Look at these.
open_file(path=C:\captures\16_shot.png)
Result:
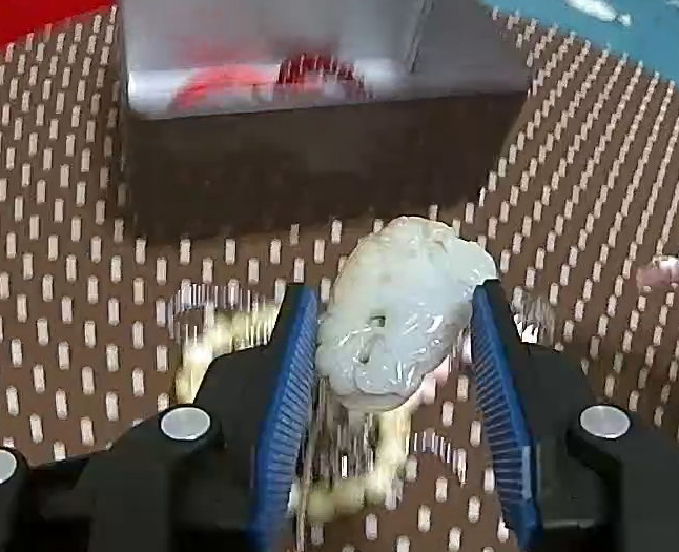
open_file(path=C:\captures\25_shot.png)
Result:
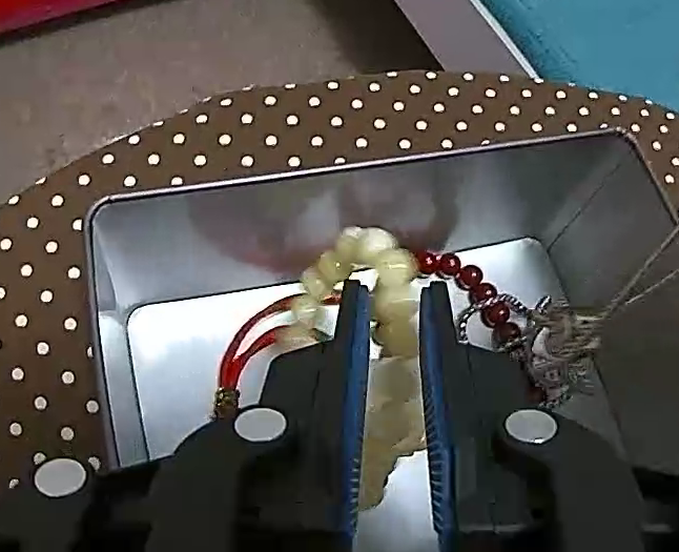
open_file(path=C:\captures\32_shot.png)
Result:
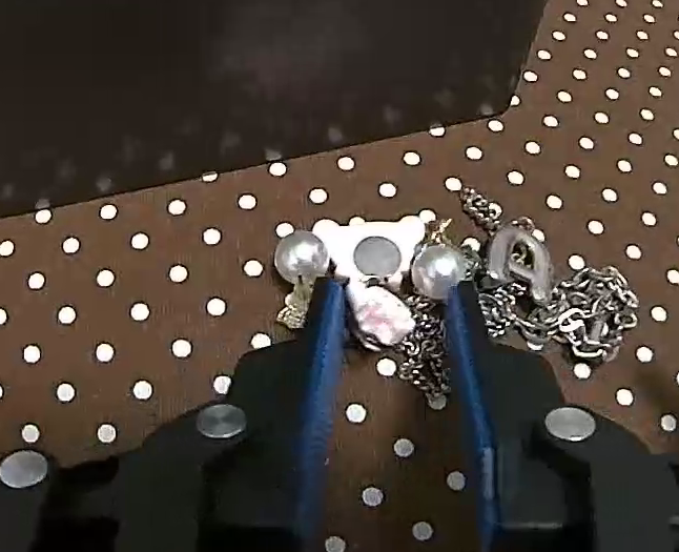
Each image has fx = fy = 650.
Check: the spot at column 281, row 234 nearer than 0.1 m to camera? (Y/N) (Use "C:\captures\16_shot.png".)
N.
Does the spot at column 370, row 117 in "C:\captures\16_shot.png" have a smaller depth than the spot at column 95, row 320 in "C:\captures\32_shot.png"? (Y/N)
N.
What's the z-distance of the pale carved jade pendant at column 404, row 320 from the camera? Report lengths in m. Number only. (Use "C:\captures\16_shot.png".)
0.125
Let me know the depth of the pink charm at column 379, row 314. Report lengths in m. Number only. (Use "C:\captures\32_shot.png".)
0.125
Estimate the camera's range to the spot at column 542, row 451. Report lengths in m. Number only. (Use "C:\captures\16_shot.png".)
0.081
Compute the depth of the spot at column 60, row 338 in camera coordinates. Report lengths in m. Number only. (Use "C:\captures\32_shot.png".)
0.128
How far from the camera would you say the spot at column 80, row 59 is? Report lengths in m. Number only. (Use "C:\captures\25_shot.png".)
1.071
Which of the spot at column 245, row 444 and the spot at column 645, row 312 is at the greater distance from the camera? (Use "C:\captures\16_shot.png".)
spot at column 645, row 312
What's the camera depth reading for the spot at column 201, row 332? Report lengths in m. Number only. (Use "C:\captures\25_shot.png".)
0.191
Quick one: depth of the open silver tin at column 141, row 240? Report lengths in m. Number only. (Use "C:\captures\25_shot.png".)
0.152
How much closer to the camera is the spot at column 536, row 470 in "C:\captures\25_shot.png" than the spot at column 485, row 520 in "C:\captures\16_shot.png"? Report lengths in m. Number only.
0.116
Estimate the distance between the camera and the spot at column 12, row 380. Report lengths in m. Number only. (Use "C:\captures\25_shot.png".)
0.178
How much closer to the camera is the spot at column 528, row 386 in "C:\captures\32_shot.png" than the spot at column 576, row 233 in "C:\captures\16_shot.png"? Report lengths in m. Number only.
0.178
